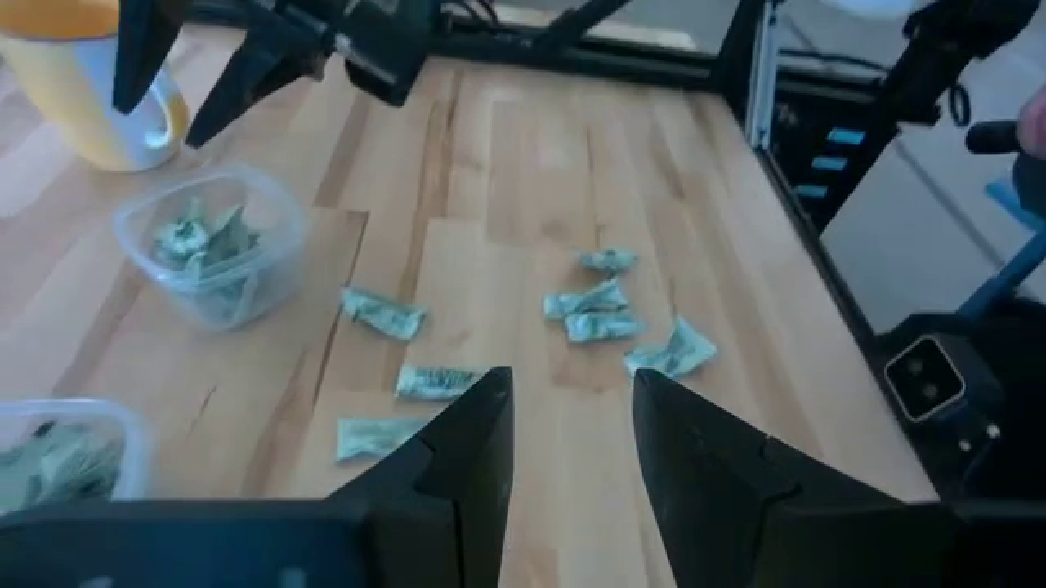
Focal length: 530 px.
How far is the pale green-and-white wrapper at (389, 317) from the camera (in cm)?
32.5
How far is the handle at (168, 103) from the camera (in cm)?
35.6
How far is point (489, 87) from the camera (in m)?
0.55
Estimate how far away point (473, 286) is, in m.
0.36
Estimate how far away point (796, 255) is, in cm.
44.0
